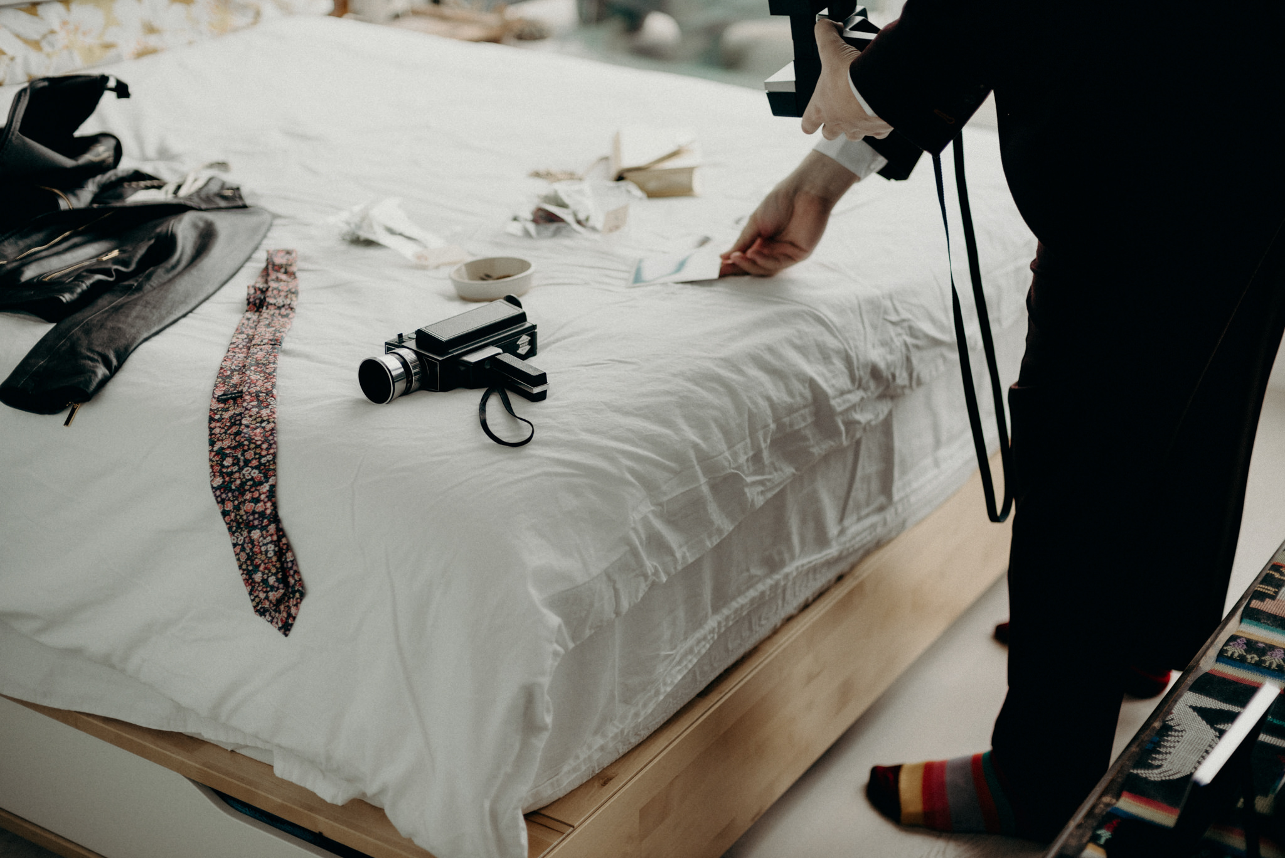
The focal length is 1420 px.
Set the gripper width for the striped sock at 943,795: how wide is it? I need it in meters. The estimated width of the striped sock at 943,795 is 0.085 meters.
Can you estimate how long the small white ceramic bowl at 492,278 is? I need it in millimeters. End to end, the small white ceramic bowl at 492,278 spans about 102 millimeters.
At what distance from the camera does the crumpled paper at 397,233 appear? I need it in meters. Looking through the camera, the crumpled paper at 397,233 is about 1.907 meters away.
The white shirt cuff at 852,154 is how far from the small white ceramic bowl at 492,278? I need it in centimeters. Measured in 3D, the distance from the small white ceramic bowl at 492,278 to the white shirt cuff at 852,154 is 46.2 centimeters.
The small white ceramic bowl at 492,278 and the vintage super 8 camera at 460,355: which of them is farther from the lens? When the small white ceramic bowl at 492,278 and the vintage super 8 camera at 460,355 are compared by camera distance, the farther is the small white ceramic bowl.
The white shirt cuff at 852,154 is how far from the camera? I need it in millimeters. From where the picture was taken, the white shirt cuff at 852,154 is about 1714 millimeters away.
